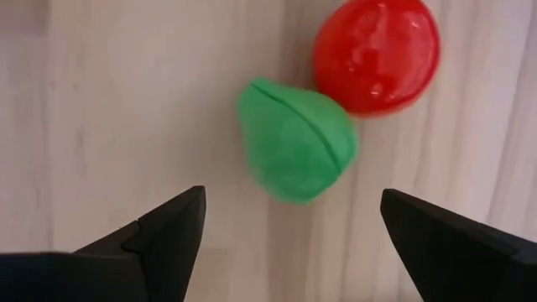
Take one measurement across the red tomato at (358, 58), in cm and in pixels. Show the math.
Actual size: about 5.3 cm
Opposite edges: (314, 58), (439, 58)
Size in pixels = 439 - 314 = 125 px
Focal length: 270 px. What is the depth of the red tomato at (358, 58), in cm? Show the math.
Depth = focal length * actual size / size in pixels = 270 * 5.3 / 125 = 11.4 cm
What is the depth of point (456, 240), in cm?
7.3
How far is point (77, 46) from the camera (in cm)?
13.2
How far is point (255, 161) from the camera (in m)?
0.122
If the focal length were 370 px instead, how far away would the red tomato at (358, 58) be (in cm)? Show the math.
Depth = focal length * actual size / size in pixels = 370 * 5.3 / 125 = 15.7 cm
